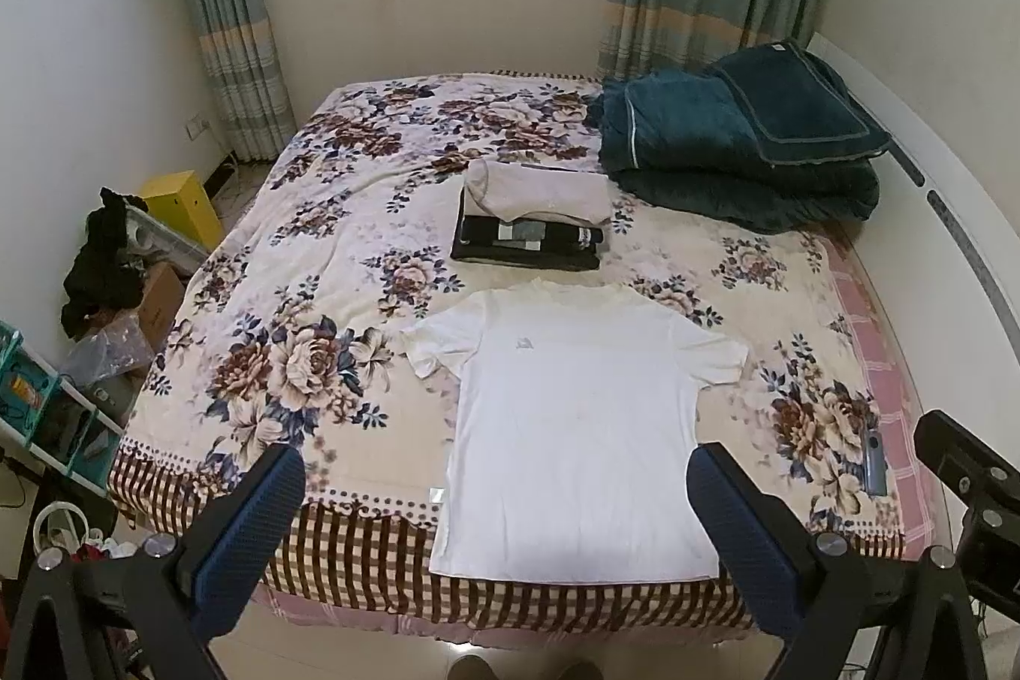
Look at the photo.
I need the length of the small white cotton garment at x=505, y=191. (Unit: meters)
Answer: It comes to about 0.32m.
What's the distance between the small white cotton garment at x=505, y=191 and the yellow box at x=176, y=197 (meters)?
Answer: 1.46m
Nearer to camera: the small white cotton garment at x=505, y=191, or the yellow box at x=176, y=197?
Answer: The small white cotton garment is the nearer one.
